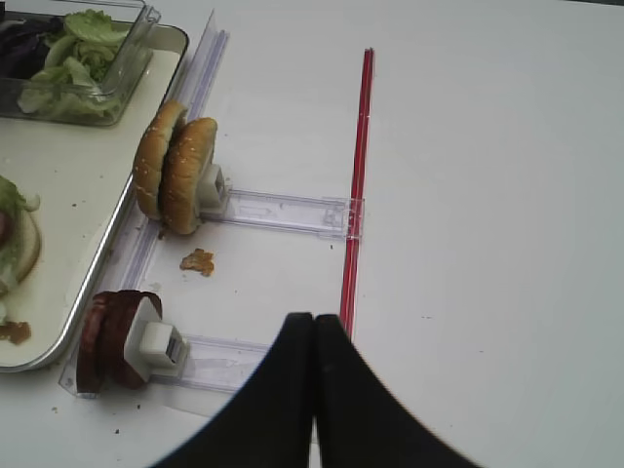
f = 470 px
Could you estimate how far the crumb located at (197, 261) is from the camera?
I'd estimate 30 cm.
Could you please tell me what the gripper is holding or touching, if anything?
The gripper does not appear to be holding anything.
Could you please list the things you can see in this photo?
Buns, dark reddish-brown rounds, white blocks, clear plastic rails, a red strip, a tray, leafy greens, brown crumbs, a white surface and a black gripper.
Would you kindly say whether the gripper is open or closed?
The gripper looks closed, with its dark tips close together.
Please determine whether point (43, 64) is closer to the camera than point (147, 238). (Y/N)
N
What's the z-distance of the red strip located at (356, 185) from the camera?
34 cm from the camera.
